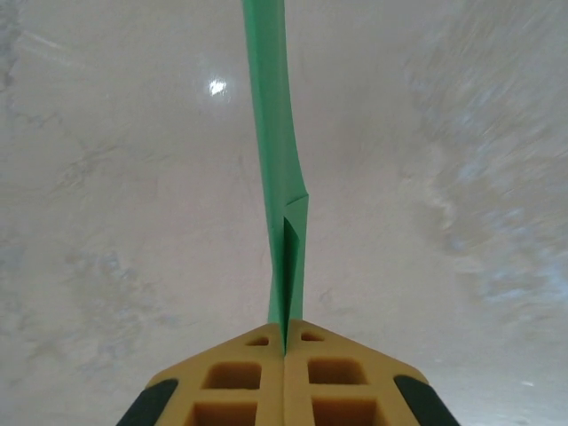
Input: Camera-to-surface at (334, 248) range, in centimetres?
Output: 22.4 centimeters
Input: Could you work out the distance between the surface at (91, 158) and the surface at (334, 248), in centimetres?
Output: 24.5 centimeters
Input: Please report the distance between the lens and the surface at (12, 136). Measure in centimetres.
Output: 37.6 centimeters
